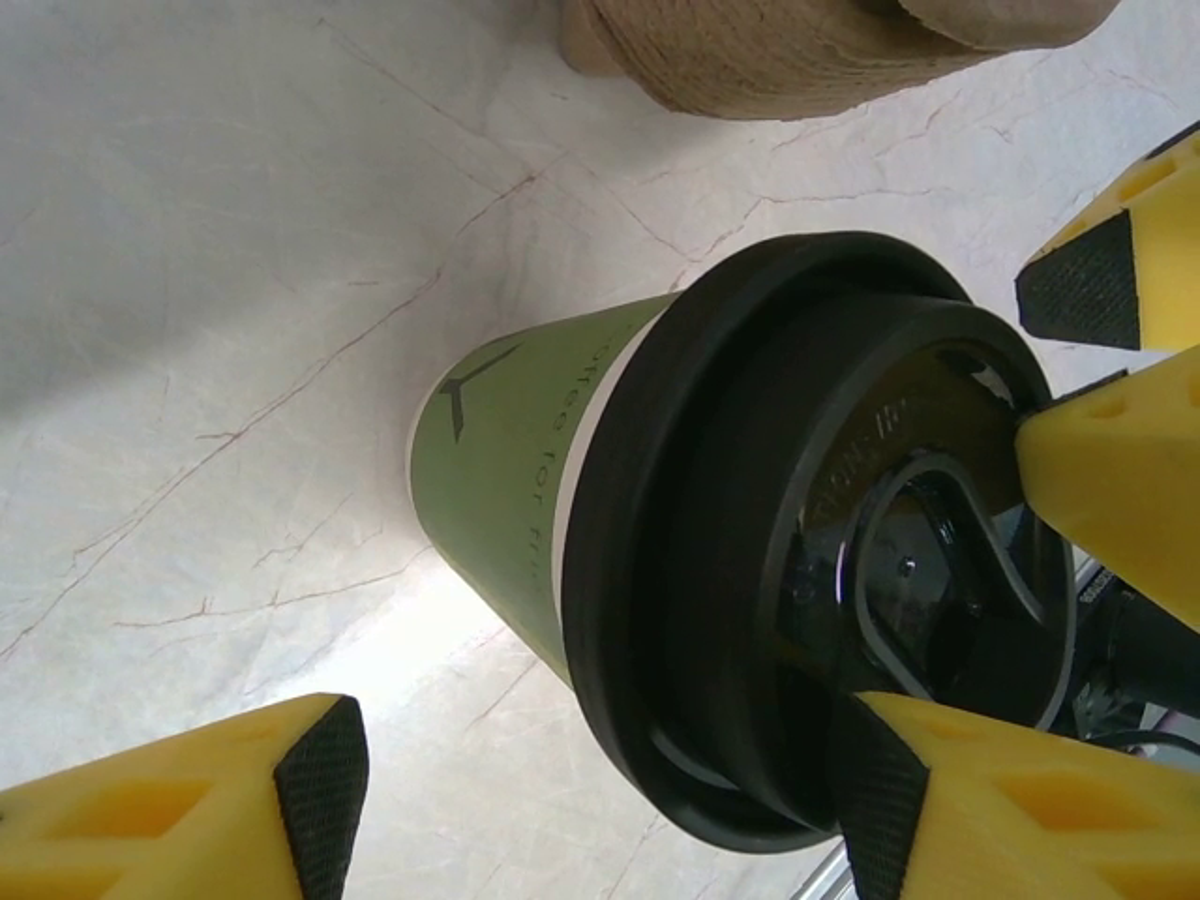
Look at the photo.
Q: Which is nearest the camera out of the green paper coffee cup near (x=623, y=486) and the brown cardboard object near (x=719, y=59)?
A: green paper coffee cup
